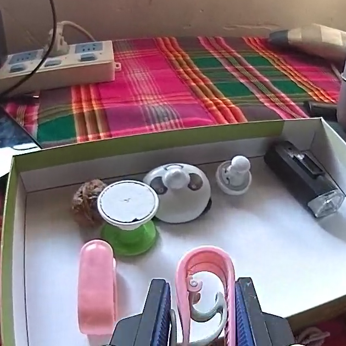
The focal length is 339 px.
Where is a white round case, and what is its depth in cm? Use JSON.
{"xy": [177, 191], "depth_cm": 21.3}
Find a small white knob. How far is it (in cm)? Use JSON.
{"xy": [235, 177], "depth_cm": 22.8}
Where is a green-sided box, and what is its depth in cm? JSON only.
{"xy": [11, 269], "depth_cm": 15.6}
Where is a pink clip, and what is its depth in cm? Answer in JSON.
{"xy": [206, 302], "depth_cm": 12.1}
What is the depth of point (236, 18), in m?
0.514
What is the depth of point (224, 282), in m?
0.125
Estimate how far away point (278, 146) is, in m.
0.252
